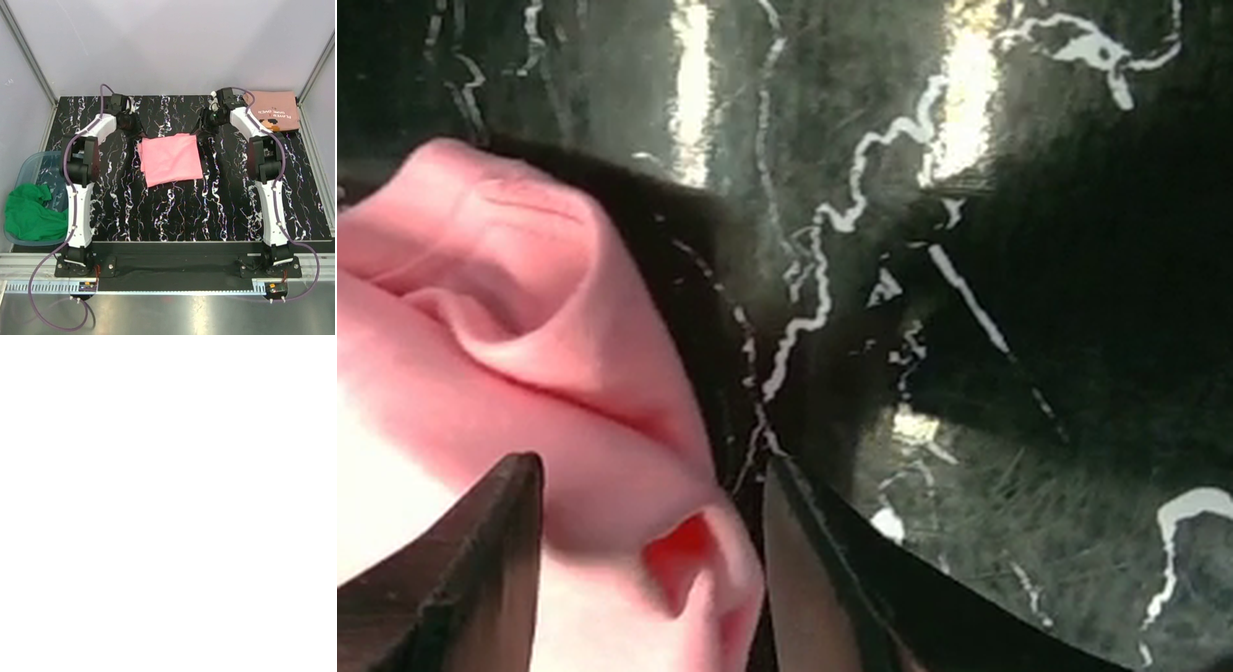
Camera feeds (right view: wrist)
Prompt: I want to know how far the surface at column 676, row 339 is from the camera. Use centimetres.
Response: 17.7 cm

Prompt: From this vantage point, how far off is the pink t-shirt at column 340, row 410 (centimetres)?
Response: 18.0 cm

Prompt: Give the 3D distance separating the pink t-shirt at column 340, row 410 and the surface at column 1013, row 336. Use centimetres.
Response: 11.9 cm

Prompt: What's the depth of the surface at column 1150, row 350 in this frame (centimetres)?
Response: 13.2 cm

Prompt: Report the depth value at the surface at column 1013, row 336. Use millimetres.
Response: 142 mm

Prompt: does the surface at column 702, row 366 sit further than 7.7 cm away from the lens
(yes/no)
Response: yes

